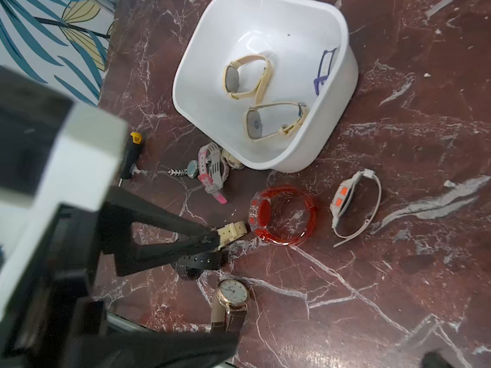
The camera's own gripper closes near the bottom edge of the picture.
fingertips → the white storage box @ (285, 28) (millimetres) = 387
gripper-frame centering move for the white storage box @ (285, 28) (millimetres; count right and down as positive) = [16, -103]
